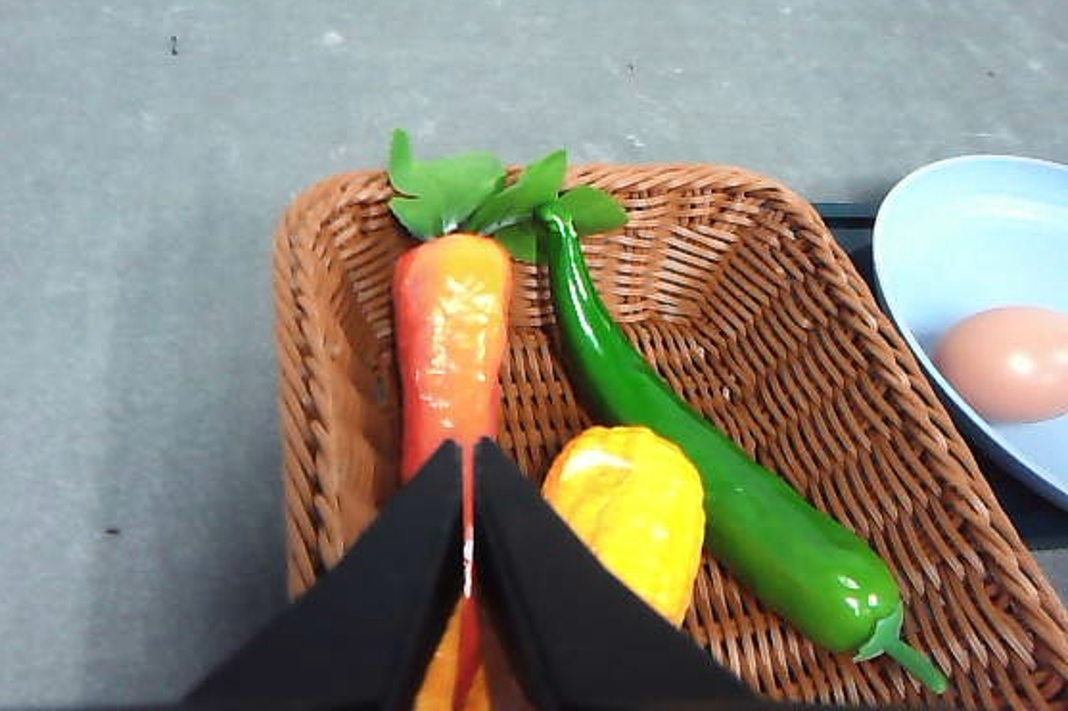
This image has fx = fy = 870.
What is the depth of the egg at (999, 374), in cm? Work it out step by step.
Real size ≈ 4.3 cm
Endpoints: (999, 309), (999, 420)
Apparent size = 420 - 309 = 111 px
Depth = focal length · real size / apparent size = 870 · 4.3 / 111 = 33.7 cm
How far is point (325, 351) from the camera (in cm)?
25.0
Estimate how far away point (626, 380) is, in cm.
29.1
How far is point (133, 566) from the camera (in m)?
0.267
